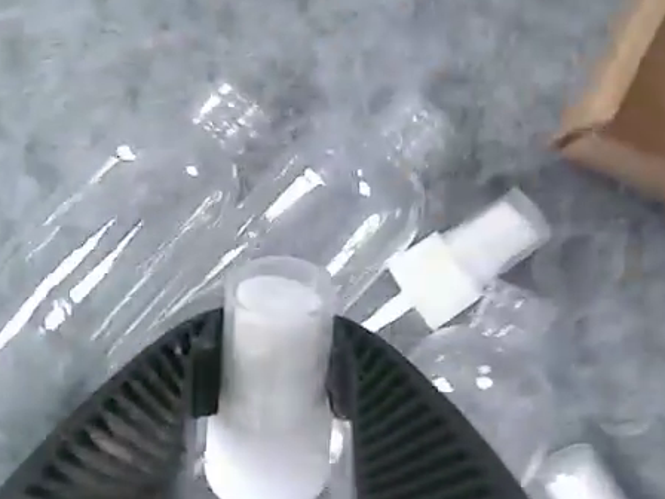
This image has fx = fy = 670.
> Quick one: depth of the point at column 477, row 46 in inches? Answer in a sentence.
Judging by eye, the point at column 477, row 46 is 7.9 inches from the camera.
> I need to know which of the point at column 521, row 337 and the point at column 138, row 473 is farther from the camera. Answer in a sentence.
When the point at column 521, row 337 and the point at column 138, row 473 are compared by camera distance, the farther is the point at column 521, row 337.
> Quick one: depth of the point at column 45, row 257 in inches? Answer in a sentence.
The camera's distance to the point at column 45, row 257 comes out to 9.0 inches.
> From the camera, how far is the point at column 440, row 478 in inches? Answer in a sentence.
Relative to the camera, the point at column 440, row 478 sits at a depth of 3.6 inches.
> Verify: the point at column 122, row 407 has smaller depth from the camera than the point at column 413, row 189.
Yep
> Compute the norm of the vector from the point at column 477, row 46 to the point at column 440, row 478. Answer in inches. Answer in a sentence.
The distance from the point at column 477, row 46 to the point at column 440, row 478 is 5.7 inches.
